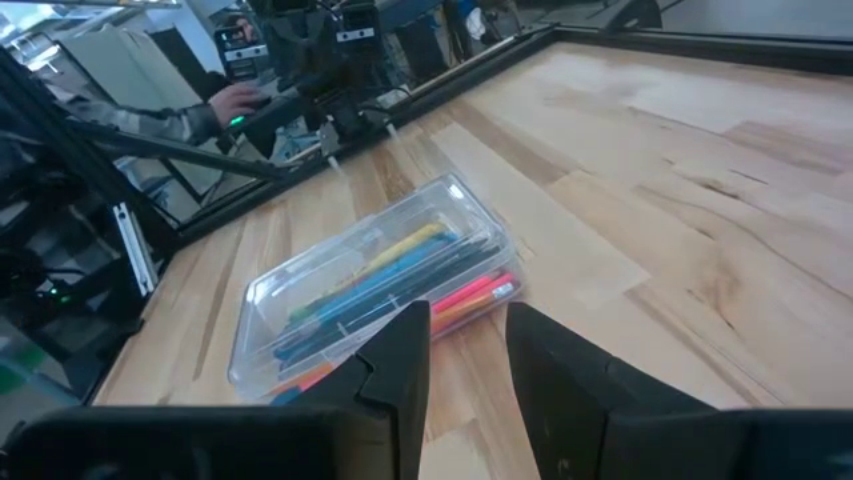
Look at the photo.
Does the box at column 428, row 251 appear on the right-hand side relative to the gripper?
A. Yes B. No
B. No

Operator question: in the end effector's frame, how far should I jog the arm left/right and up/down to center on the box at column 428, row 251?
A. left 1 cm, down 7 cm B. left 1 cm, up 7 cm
A. left 1 cm, down 7 cm

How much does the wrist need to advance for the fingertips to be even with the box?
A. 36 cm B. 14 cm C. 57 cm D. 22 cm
D. 22 cm

